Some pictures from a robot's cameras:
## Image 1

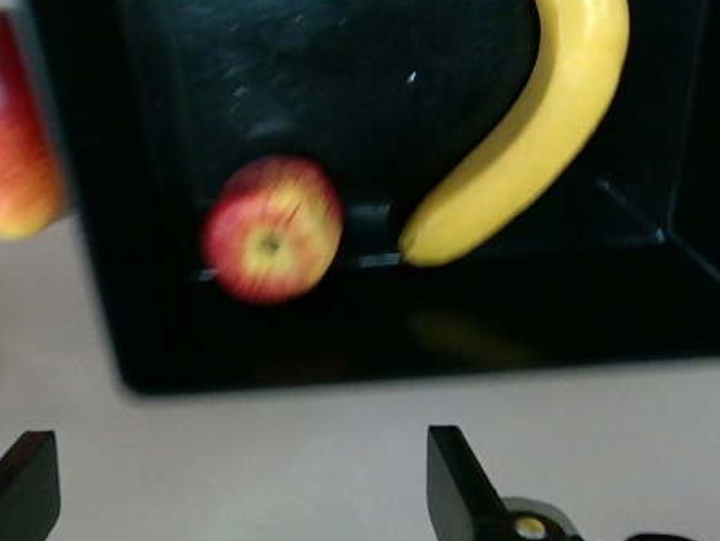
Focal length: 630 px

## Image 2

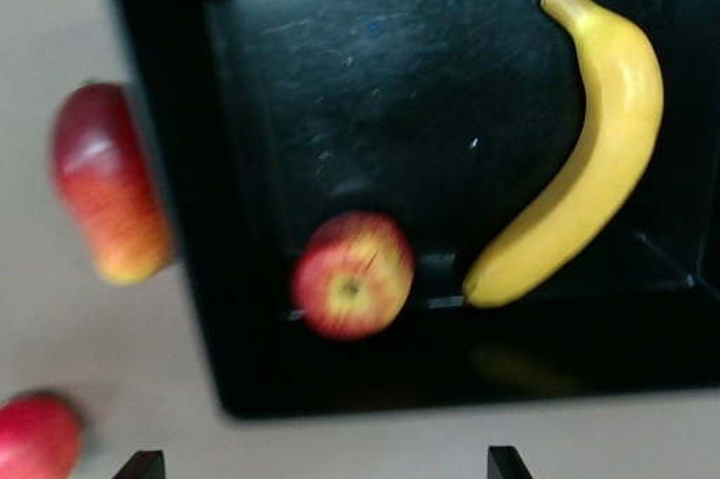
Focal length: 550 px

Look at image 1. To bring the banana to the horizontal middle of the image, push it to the left.
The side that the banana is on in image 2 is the right.
